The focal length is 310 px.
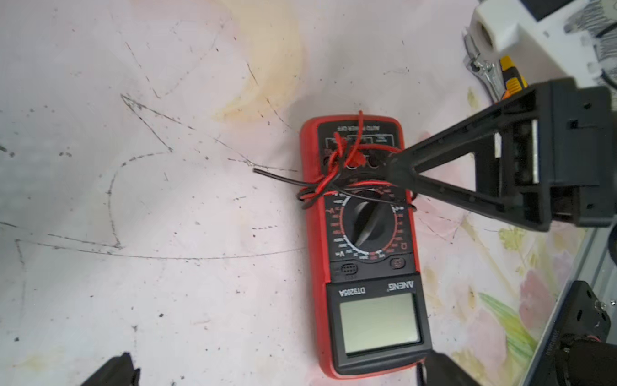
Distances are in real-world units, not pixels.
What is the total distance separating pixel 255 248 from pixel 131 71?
0.501 ft

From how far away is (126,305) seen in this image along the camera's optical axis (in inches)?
7.42

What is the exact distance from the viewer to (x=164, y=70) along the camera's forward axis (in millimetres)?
226

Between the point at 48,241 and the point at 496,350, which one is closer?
the point at 48,241

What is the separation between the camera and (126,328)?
186 mm

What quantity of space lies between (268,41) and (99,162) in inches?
6.64

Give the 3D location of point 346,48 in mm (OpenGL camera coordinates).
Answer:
(36, 135, -315)

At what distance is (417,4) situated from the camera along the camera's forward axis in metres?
0.378

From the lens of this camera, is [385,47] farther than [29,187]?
Yes

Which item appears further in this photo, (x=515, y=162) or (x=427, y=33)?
(x=427, y=33)

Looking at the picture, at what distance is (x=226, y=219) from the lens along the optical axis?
0.752 ft

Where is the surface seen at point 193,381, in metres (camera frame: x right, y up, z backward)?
(-0.078, -0.119, -0.200)

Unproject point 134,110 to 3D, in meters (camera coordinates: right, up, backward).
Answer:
(-0.126, 0.055, -0.211)

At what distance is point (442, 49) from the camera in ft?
1.264

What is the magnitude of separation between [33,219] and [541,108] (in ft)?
0.923

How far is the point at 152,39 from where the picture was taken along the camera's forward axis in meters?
0.226

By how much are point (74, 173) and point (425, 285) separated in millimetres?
306

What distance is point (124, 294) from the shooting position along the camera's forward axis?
0.189 metres

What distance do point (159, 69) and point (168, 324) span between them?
17.4 cm

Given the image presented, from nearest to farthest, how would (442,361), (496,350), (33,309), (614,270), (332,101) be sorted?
(442,361) → (33,309) → (332,101) → (496,350) → (614,270)

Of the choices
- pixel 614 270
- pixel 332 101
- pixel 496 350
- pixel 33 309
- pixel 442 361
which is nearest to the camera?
pixel 442 361

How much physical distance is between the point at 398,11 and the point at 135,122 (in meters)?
0.304

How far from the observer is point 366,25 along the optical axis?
13.14 inches
